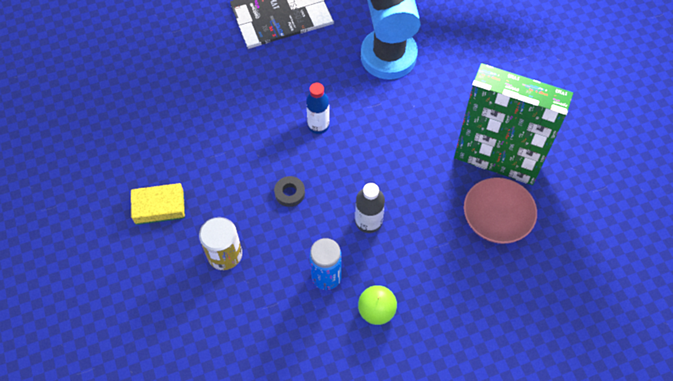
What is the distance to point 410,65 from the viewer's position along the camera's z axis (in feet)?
5.870

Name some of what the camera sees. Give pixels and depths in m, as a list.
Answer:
- box (510, 123): 1.509 m
- bowl (500, 210): 1.635 m

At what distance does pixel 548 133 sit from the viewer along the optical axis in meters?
1.489

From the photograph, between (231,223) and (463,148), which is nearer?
(231,223)

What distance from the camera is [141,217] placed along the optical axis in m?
1.603

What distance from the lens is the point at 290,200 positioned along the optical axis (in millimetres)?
1633

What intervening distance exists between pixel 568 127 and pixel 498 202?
0.885 ft

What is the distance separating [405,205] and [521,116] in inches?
12.87

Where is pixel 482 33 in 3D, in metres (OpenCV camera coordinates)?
(0.363, -0.391, 1.870)

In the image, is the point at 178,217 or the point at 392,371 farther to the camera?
the point at 178,217

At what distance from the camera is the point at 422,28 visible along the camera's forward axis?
1879 mm

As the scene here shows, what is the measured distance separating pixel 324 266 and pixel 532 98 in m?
0.511

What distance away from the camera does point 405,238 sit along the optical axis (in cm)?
160.9

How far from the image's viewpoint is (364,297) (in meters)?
1.482

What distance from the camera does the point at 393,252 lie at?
1.595 metres

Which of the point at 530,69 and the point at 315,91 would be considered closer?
the point at 315,91

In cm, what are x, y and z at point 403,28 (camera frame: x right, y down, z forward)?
(14.8, -35.9, 166.0)

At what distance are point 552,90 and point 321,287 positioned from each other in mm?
603
